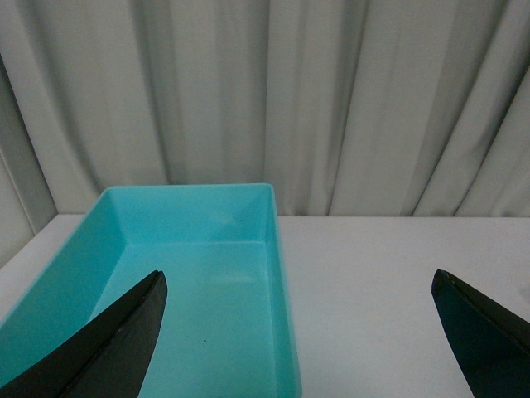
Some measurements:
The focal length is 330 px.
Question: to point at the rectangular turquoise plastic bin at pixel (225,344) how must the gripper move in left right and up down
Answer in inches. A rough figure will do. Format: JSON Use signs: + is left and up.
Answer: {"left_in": 2, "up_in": -10}

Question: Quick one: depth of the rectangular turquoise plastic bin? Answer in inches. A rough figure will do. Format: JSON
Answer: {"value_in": 14}

